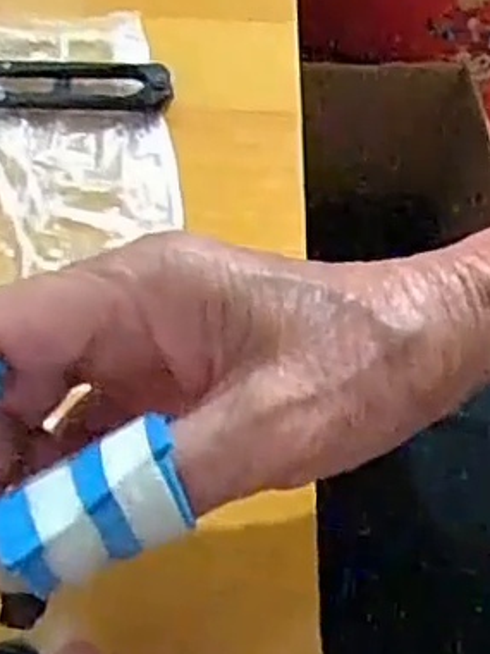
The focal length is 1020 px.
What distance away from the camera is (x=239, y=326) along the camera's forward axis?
0.716 ft

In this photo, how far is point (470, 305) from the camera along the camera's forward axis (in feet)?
0.789

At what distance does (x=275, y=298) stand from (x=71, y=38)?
0.673 feet

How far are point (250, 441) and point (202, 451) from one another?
10 mm

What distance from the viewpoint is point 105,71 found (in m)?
0.373

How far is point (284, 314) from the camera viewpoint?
221mm

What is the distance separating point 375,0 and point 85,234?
1.627 ft

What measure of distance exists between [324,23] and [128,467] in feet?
2.074

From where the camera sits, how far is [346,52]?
79.8cm

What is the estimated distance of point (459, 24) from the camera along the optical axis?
77.1 cm

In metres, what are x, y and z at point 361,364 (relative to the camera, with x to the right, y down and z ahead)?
(0.026, 0.008, 0.223)

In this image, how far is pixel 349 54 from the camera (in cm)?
79.9

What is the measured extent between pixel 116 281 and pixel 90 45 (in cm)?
19.7

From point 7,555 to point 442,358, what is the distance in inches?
4.02

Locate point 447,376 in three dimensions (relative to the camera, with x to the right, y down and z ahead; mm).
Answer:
(47, 11, 235)

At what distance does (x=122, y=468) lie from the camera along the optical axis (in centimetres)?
21.0

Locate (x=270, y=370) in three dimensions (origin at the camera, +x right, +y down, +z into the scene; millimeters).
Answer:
(6, 9, 218)

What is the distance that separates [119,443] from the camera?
0.216 metres
